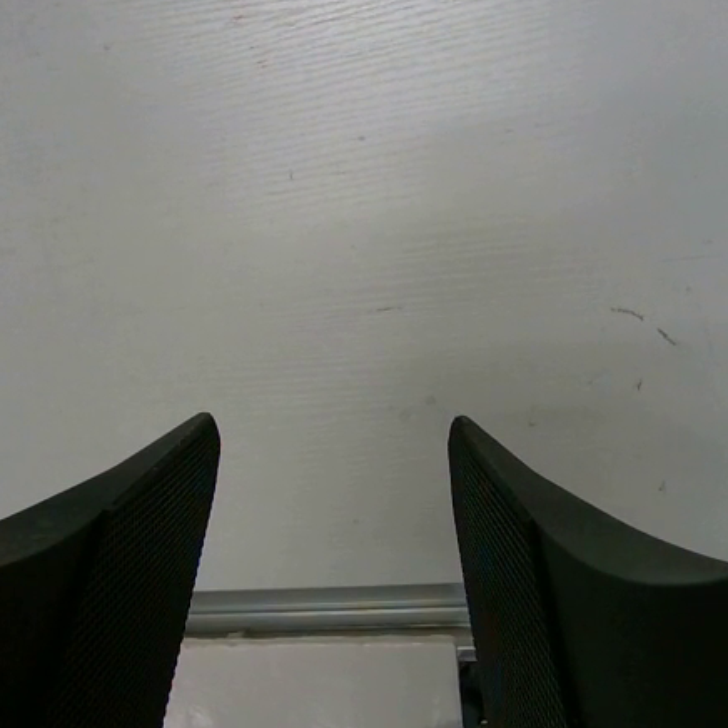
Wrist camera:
Given the gripper's current pointing direction, how far ahead of the fingertips is the metal rail near x=326, y=611, in inches?
1.6 inches
How far do I shift left or right to line up with the metal rail near x=326, y=611, in inches?
left 0.5 inches
